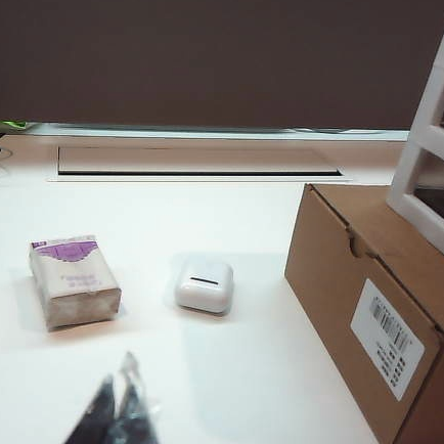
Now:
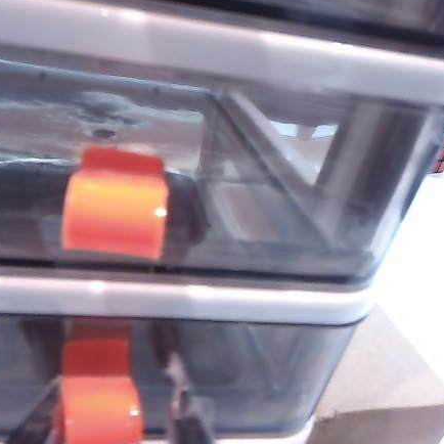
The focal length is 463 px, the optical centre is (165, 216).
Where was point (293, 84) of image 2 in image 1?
out of view
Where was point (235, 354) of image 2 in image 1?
out of view
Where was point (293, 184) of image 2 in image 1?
out of view
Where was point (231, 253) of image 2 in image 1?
out of view
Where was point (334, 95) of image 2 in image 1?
out of view
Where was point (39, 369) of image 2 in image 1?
out of view
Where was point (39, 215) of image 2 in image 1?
out of view
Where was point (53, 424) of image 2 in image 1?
on the gripper
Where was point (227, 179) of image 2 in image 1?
out of view
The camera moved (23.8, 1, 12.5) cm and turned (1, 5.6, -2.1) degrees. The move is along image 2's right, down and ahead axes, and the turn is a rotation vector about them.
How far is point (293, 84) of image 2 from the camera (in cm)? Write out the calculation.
Same point in image 1: out of view, so can't triangulate
Estimated depth ≈ 7.8 cm
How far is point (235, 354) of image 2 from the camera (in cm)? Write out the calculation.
Same point in image 1: out of view, so can't triangulate
Estimated depth ≈ 10.7 cm
